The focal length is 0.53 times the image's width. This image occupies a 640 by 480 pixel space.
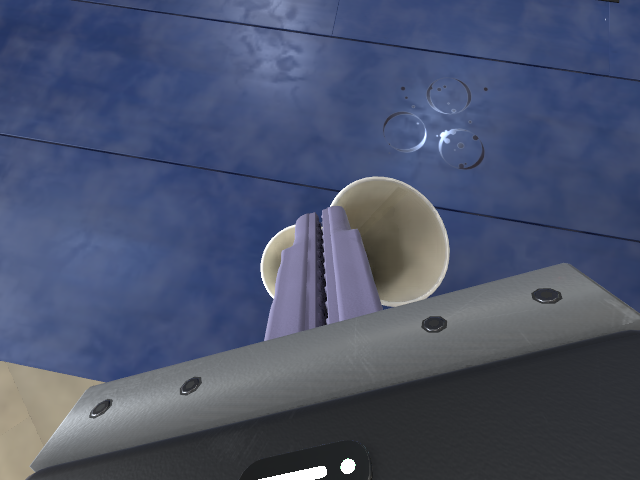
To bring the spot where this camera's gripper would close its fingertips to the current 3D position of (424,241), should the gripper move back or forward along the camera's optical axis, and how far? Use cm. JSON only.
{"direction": "forward", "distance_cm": 3.8}

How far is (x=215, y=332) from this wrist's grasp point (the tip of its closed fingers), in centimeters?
25.3

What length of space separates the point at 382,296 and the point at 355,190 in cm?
7.7

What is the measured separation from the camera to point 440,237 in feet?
0.691

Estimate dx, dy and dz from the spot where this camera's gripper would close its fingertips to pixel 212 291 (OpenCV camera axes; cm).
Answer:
(-12.3, 6.3, 20.8)

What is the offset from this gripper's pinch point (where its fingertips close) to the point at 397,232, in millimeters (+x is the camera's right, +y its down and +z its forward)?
(51, 0, 57)

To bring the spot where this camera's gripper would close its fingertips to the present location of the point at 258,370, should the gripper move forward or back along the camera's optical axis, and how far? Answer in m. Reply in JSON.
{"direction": "back", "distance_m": 0.116}

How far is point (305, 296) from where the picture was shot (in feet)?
0.361

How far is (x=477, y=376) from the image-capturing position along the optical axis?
0.174 feet

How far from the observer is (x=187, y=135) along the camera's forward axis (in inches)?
17.27

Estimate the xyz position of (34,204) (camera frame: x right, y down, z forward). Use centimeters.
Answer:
(-34.2, -4.3, 42.1)

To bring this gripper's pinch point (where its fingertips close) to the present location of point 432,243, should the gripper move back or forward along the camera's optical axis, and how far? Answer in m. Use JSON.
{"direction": "forward", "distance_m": 0.031}

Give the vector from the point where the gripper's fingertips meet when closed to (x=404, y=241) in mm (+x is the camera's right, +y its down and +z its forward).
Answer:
(55, 6, 55)

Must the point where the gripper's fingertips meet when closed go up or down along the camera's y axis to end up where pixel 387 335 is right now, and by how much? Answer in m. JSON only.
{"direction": "down", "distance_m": 0.023}

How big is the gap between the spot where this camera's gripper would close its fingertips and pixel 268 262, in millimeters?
143

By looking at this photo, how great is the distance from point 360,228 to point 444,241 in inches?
2.77

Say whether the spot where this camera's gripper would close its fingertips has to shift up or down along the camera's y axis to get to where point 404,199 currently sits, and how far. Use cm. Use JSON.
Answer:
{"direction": "up", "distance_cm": 2.1}

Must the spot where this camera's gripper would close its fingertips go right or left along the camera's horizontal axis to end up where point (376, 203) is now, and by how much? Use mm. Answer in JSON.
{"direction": "right", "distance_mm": 34}

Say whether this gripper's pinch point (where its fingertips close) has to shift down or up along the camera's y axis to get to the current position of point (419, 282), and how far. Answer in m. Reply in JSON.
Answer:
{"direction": "down", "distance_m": 0.031}

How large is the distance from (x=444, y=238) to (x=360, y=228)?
7.0 cm
